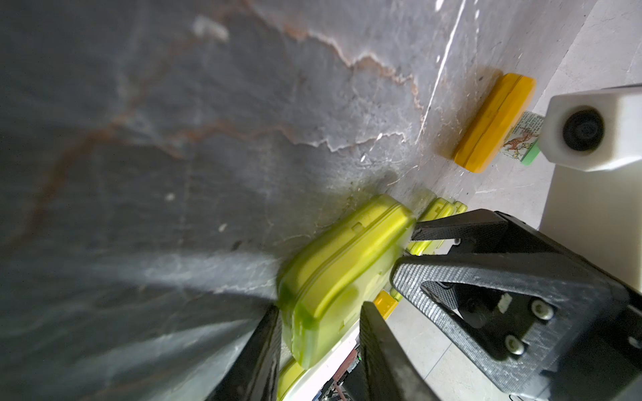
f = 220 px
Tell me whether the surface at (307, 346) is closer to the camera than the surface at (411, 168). Yes.
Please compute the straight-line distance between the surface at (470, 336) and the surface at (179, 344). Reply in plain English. About 127 millimeters apart.
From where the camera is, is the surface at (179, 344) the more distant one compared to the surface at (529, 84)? No.
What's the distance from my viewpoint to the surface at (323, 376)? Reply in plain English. Depth: 175 millimeters.
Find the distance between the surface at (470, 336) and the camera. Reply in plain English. I'd say 111 millimeters.
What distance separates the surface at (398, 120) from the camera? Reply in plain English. 85 millimeters from the camera.
